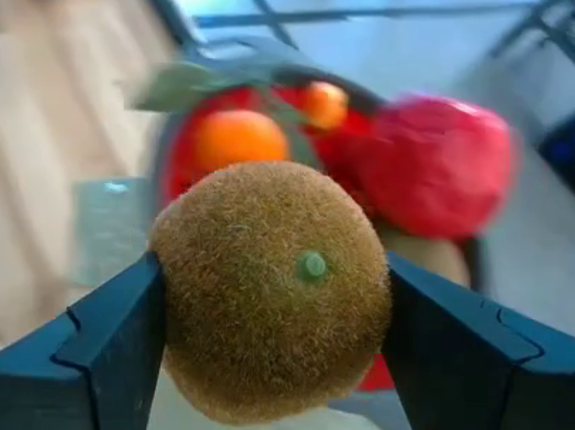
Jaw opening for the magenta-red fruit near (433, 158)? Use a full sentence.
The span of the magenta-red fruit near (433, 158) from edge to edge is 7.6 cm.
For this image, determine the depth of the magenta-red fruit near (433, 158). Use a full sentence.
The magenta-red fruit near (433, 158) lies at roughly 21.7 cm from the camera.
